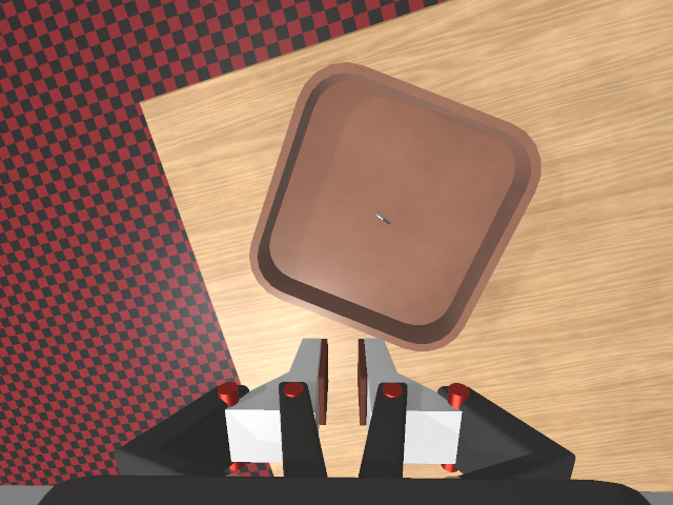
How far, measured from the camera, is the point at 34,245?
1309mm

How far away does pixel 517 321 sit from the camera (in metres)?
0.405

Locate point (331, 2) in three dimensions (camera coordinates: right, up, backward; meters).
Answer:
(-0.012, 0.646, -1.024)

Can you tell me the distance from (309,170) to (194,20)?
3.116 feet

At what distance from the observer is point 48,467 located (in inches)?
61.45

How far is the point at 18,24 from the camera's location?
1128mm

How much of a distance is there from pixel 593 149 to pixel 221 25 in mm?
1035

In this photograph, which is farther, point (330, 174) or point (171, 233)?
point (171, 233)

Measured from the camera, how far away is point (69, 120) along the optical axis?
3.886 ft

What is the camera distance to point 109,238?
1271 mm

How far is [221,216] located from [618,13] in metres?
0.396

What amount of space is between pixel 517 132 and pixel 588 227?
130 millimetres

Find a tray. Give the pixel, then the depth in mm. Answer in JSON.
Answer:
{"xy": [402, 174], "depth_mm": 377}

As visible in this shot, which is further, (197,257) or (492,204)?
(197,257)

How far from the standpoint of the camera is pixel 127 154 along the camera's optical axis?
1.191 metres

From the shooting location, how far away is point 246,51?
42.44 inches

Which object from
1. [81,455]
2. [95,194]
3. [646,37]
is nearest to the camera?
[646,37]

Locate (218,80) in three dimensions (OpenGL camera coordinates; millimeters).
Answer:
(-113, 164, -377)
